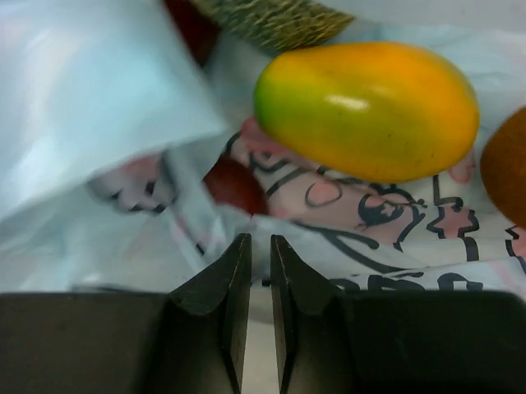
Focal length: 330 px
fingertip advance needed to reach the yellow-orange mango at (366, 111) - 41 mm
the yellow-orange mango at (366, 111) sideways distance from gripper - 46 mm to the right
